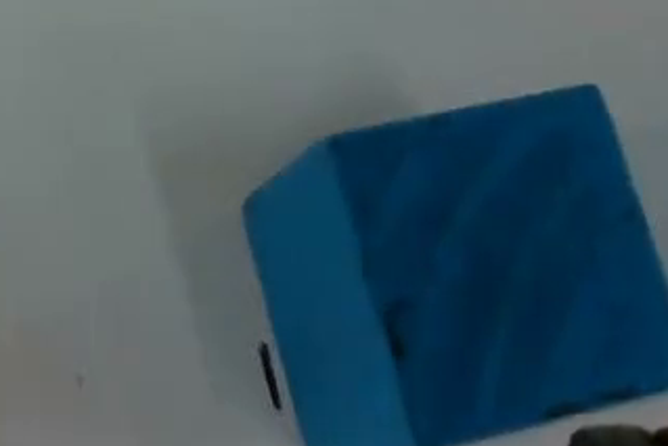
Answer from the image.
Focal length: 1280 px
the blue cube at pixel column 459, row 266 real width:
69 mm.
